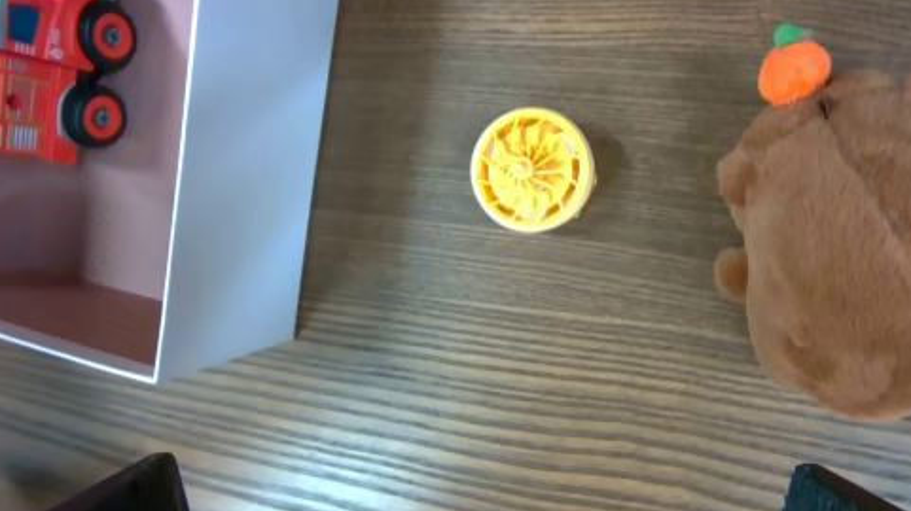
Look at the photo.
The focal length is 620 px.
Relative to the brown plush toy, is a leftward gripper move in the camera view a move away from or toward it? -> away from
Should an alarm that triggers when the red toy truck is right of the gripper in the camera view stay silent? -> yes
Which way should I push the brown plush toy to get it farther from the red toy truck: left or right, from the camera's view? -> right
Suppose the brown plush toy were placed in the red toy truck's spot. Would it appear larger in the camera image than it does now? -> no
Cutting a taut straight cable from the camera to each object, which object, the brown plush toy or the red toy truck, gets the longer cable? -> the red toy truck
